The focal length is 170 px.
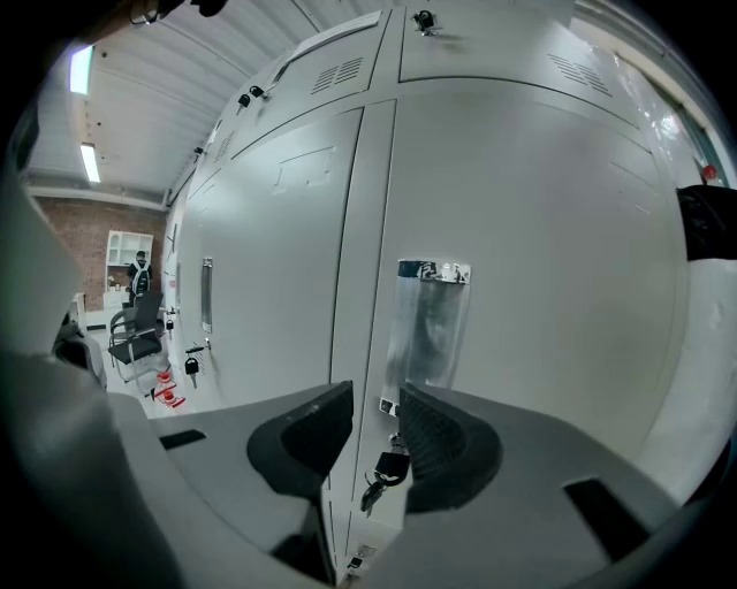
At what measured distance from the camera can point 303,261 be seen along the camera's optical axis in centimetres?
13.7

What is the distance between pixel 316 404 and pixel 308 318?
0.258ft

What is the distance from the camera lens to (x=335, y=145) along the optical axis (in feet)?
0.410

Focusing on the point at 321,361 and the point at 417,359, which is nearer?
the point at 417,359

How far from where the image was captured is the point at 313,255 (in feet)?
0.436

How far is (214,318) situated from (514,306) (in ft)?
1.081

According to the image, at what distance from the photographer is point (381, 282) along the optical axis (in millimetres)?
113

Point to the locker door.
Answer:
(554, 276)

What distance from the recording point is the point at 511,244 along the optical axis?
0.275ft

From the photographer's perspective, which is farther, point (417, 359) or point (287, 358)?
point (287, 358)

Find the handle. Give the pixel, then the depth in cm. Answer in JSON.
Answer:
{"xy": [431, 322], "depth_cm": 10.3}

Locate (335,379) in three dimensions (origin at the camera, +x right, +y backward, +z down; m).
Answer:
(-0.028, -0.129, 0.066)

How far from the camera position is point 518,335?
8.3 centimetres

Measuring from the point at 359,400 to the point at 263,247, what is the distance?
168mm

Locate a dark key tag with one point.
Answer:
(192,366)

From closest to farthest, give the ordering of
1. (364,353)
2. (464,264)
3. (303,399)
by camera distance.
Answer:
(303,399) < (464,264) < (364,353)

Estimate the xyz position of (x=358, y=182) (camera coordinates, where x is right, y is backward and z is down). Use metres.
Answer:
(-0.009, -0.118, -0.087)

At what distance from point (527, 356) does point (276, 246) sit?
8.36 inches

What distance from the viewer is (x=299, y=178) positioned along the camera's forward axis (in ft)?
0.455

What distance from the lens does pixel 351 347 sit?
4.87 inches
